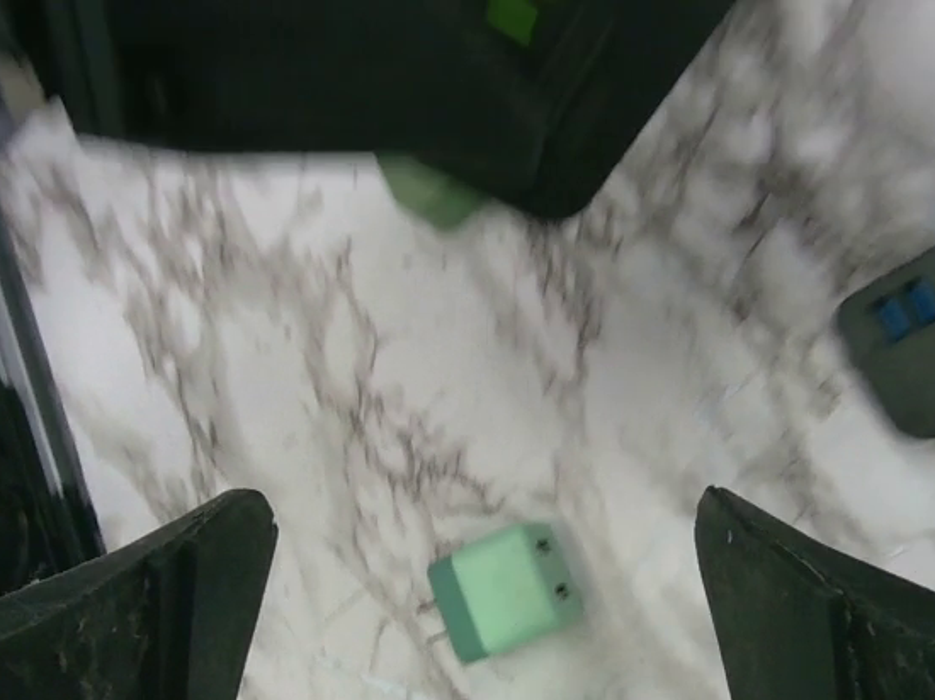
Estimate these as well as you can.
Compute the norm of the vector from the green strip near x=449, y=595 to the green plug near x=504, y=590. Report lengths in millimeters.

23 millimeters

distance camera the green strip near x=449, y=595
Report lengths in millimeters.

277 millimeters

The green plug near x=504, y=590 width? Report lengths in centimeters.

5 centimeters

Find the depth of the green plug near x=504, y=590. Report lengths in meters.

0.27 meters

